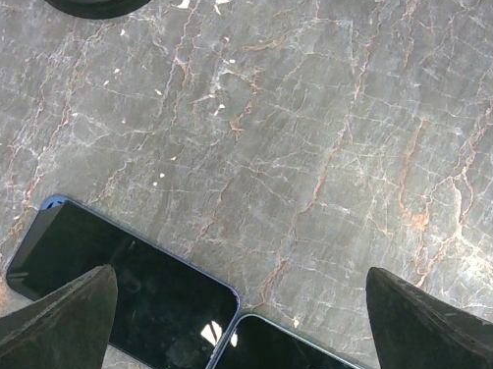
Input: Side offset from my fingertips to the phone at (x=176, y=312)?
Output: left by 0.04 metres
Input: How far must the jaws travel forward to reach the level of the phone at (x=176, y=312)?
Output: 0.05 metres
